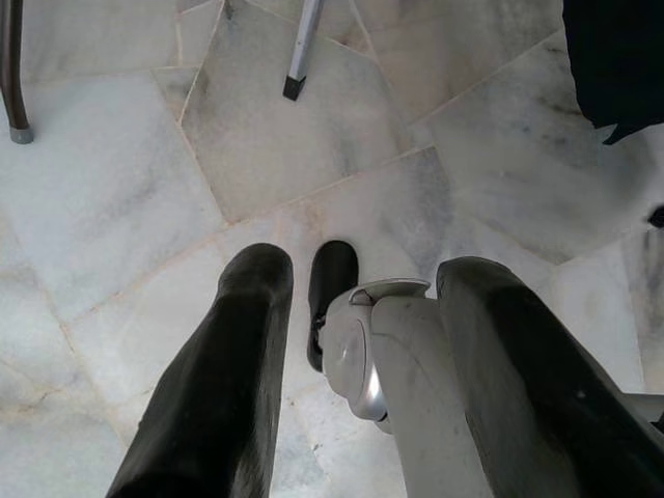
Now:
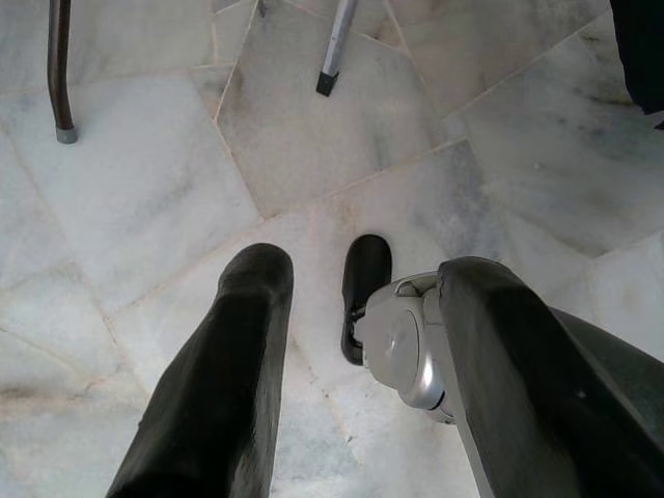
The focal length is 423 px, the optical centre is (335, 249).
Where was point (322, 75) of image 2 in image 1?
[288, 79]
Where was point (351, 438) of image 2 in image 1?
[317, 446]
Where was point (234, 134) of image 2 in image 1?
[199, 137]
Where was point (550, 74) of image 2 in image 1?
[515, 83]
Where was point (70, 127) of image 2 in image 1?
[24, 126]
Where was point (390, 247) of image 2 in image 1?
[357, 253]
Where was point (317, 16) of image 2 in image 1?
[285, 19]
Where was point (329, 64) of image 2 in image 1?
[295, 69]
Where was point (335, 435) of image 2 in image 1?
[301, 443]
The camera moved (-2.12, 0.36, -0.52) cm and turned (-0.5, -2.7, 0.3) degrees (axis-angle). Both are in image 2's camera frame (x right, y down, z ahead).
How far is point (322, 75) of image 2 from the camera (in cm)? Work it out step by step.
In image 1: (288, 79)
Lens distortion: small
Corrected for the turn = (288, 79) rotated by (0.5, 2.7, -0.3) degrees = (307, 76)
Parallax in x = 307 - 322 = -15 px
Pixels from centre = 307 - 335 = -28 px
Depth = (focal length * move right - pixels from centre * move ahead) / parallax = (423 * (-2.12) - (-28) * (-0.52)) / (-15) = (-896.76 - 14.56) / (-15) = -911.32 / (-15) = 60.8 cm
